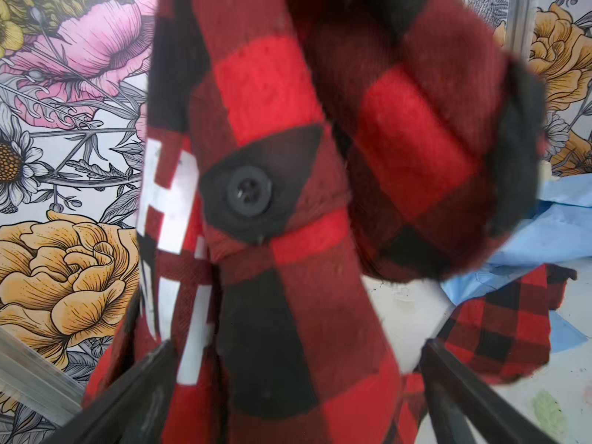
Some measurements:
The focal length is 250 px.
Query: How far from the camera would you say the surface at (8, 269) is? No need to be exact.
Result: 0.39 m or so.
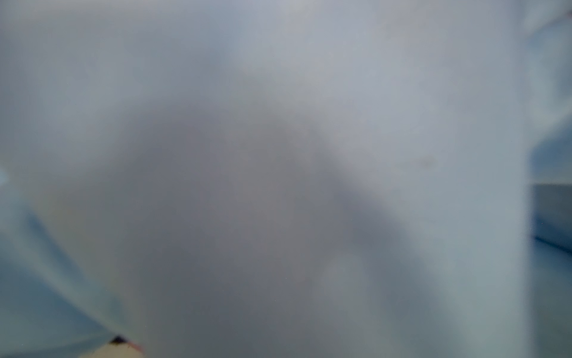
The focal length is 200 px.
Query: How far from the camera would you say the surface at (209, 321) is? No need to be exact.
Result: 0.12 m or so.
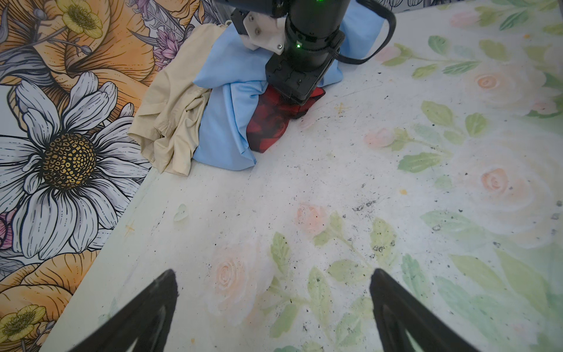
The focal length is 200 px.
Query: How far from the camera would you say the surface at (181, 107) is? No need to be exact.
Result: 0.41 m or so.
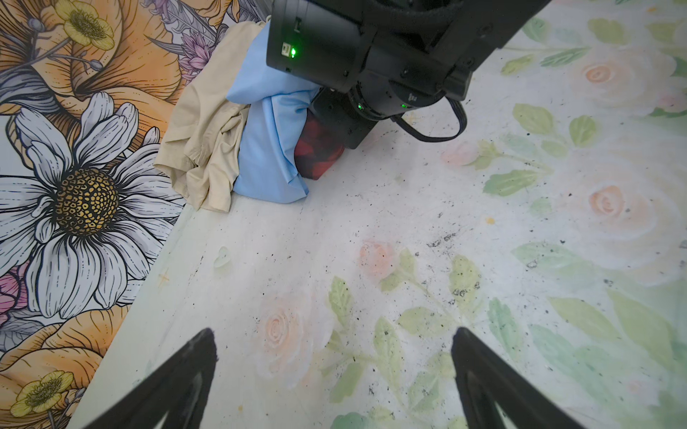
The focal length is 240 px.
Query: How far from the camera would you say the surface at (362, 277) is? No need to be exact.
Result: 0.29 m or so.
